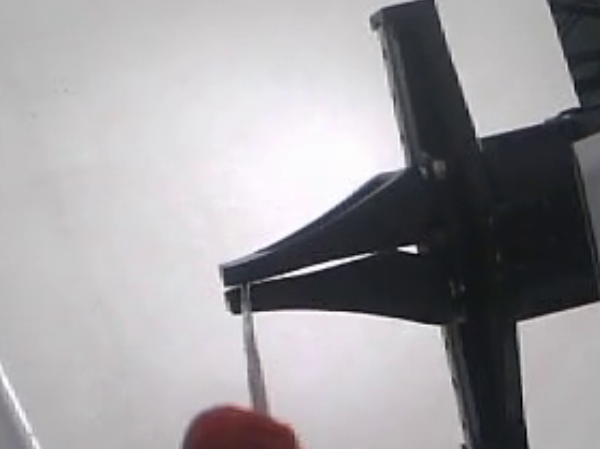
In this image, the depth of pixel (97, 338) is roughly 44.0 centimeters.
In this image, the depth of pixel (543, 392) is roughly 77.7 centimeters.
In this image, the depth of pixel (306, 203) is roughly 58.7 centimeters.
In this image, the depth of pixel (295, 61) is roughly 60.9 centimeters.
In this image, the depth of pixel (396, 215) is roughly 30.9 centimeters.
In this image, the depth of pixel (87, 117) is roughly 46.5 centimeters.
